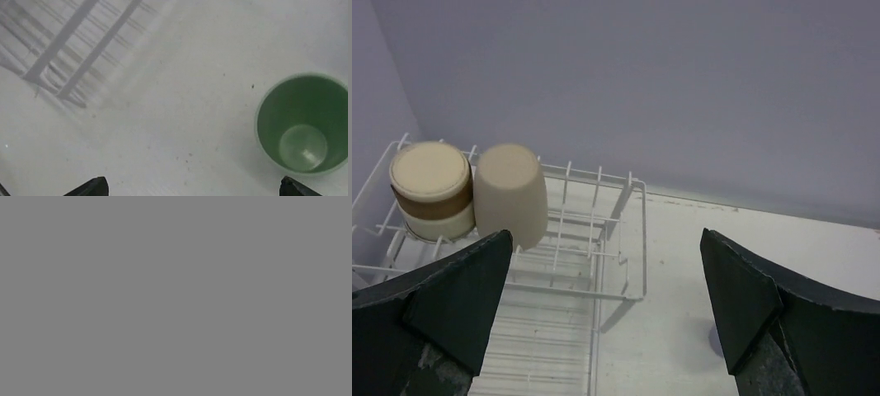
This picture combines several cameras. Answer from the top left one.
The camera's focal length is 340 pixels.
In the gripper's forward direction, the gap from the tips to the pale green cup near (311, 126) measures 6 in.
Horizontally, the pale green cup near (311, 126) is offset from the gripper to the right.
